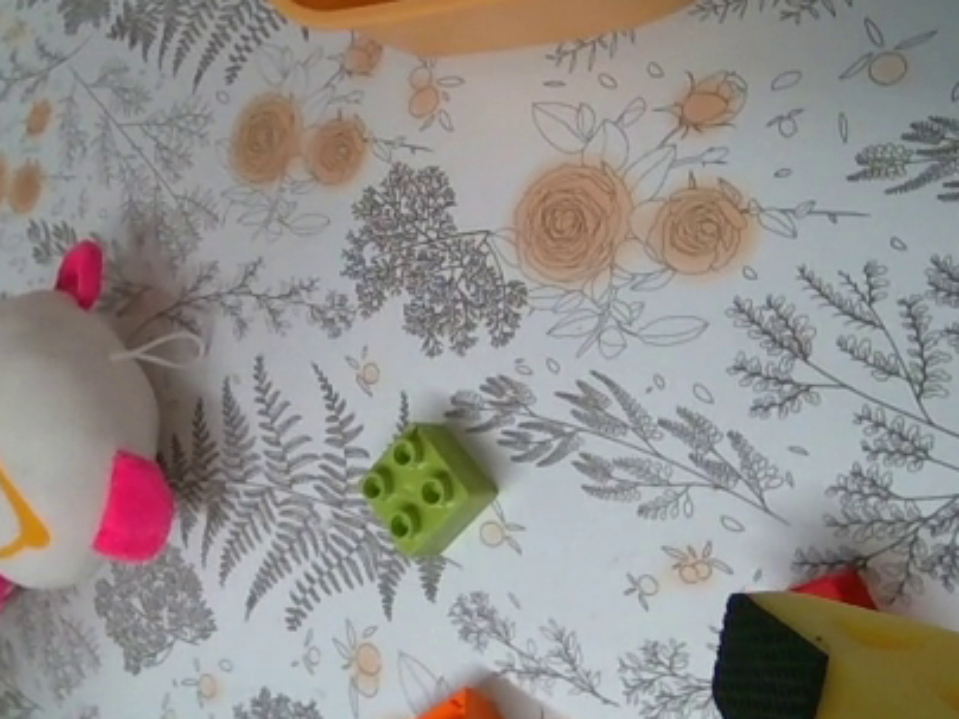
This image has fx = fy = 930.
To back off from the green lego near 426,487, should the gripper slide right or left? Left
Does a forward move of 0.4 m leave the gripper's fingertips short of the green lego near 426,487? Nope
